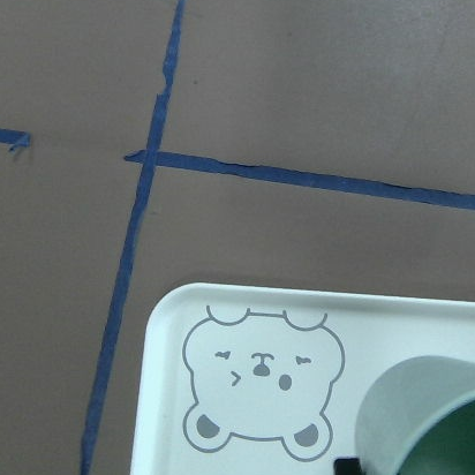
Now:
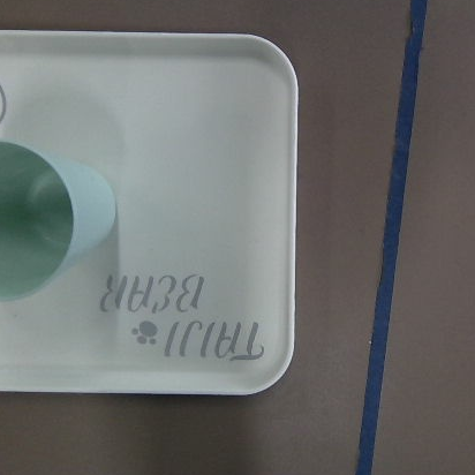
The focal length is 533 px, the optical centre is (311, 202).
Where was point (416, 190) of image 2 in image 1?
out of view
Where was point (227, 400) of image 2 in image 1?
out of view
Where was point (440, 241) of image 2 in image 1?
out of view
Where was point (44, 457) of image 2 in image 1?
out of view
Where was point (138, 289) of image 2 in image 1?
out of view
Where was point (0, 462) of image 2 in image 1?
out of view
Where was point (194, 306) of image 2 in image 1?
out of view
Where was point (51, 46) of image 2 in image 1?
[394, 307]
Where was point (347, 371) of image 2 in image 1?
out of view
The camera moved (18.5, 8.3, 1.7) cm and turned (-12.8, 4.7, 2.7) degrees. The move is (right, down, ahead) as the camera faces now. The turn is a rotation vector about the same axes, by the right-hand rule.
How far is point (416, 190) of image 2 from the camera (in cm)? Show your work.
Same point in image 1: out of view, so can't triangulate
Depth by eye: about 33.8 cm
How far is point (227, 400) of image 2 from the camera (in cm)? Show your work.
Same point in image 1: out of view, so can't triangulate
Depth by eye: about 34.6 cm
